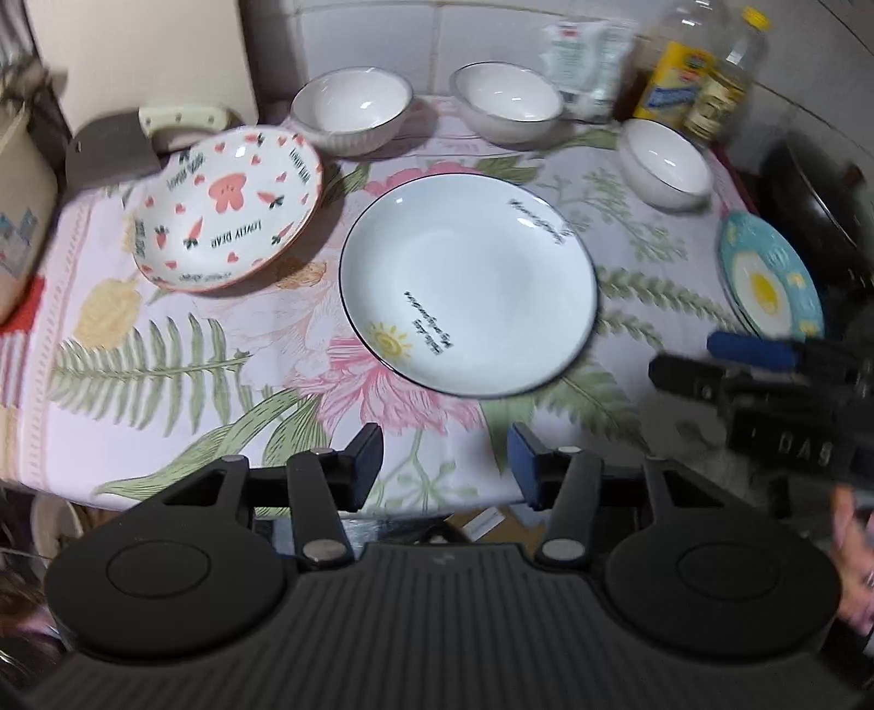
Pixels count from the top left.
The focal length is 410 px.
The distance from the camera to the big white plate at pixel (469, 284) is 12.7 inches.
The pink carrot-print plate at pixel (226, 216) has a depth from the camera of 13.3 inches.
The width of the big white plate at pixel (469, 284) is 7.8 inches.
The straight-line distance between the big white plate at pixel (469, 284) and the pink carrot-print plate at pixel (226, 216) is 9.4 inches.
